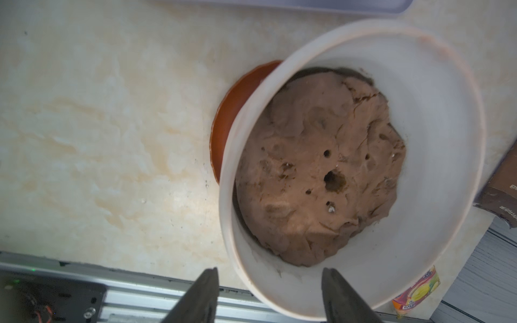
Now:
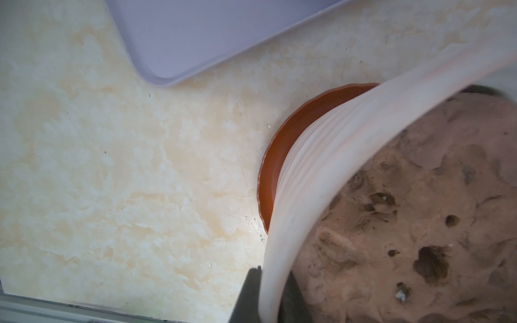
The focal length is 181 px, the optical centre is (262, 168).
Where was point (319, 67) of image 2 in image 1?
[288, 50]
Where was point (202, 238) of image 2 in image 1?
[142, 171]
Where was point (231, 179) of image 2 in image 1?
[189, 120]
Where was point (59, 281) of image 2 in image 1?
out of view
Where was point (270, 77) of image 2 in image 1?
[248, 40]
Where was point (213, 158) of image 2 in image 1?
[175, 93]
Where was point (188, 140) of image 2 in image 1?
[152, 64]
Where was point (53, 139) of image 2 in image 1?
out of view
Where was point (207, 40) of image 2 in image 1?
out of view
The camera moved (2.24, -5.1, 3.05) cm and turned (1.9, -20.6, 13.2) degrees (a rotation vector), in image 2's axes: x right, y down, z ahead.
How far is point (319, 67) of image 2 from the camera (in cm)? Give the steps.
Match in image 1: (288, 50)
Lens distortion: small, but non-square pixels can throw off triangulation
Depth by eye ~ 19.0 cm
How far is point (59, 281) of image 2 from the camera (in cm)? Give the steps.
Match in image 1: out of view, so can't triangulate
Depth by eye ~ 29.0 cm
